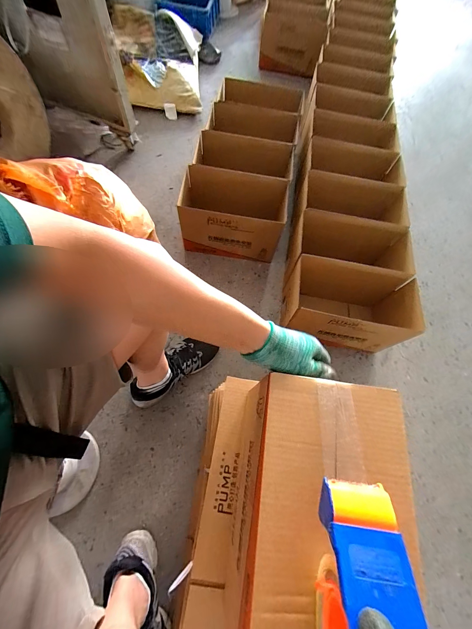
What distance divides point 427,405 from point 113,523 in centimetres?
94.5

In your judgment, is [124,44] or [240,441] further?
[124,44]

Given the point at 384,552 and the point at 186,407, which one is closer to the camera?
the point at 384,552

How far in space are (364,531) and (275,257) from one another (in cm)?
85.1

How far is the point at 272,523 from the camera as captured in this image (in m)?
0.274

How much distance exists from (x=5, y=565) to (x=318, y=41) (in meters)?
2.306

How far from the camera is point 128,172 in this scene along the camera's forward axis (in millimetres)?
1090

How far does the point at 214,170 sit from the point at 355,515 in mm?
942

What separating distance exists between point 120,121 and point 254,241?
0.728m

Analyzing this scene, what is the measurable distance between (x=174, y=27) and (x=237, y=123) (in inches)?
35.51

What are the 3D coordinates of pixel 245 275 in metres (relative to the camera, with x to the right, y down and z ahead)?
(0.035, -0.146, 0.959)

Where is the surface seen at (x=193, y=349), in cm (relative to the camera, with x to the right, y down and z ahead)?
(-12.6, 10.5, 76.4)

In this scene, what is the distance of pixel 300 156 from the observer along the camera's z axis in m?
1.133

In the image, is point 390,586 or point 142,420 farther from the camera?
point 142,420

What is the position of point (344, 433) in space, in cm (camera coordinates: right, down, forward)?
(13.2, 14.5, 31.2)

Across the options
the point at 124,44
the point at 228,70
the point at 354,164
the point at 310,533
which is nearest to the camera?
the point at 310,533

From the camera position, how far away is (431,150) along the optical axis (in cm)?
128.0

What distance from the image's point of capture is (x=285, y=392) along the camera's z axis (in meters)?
0.329

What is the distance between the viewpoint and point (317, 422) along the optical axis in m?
0.315

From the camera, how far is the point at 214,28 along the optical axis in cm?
157.4

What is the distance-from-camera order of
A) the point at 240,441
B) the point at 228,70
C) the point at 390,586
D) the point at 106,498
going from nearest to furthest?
1. the point at 390,586
2. the point at 240,441
3. the point at 106,498
4. the point at 228,70

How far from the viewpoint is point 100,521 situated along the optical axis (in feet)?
2.096

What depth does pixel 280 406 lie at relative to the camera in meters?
0.322
